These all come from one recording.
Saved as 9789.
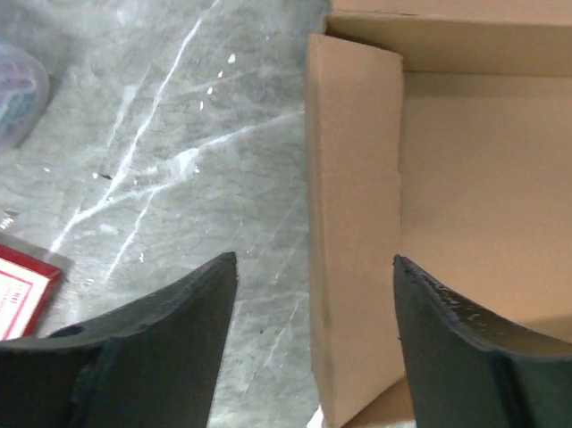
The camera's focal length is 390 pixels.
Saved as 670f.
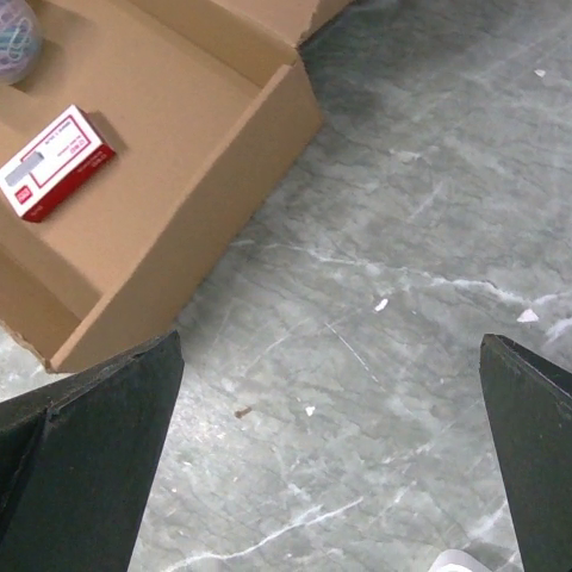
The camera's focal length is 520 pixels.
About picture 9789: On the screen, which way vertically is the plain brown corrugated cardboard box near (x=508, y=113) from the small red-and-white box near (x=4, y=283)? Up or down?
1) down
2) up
2)
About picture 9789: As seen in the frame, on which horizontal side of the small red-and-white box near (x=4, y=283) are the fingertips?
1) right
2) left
1)
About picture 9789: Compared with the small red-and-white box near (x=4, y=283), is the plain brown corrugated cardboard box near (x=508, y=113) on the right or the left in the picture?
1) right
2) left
1)
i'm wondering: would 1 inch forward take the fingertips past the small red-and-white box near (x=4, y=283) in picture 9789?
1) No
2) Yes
2)
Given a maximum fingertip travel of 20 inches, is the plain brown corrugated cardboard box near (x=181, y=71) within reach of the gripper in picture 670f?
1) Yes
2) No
1)
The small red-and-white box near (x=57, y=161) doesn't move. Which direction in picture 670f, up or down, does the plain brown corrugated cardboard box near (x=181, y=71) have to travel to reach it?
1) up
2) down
2)
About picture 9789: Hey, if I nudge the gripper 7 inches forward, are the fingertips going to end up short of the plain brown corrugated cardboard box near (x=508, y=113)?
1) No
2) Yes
1)
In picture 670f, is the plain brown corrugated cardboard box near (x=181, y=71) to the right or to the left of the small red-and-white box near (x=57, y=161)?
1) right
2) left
1)
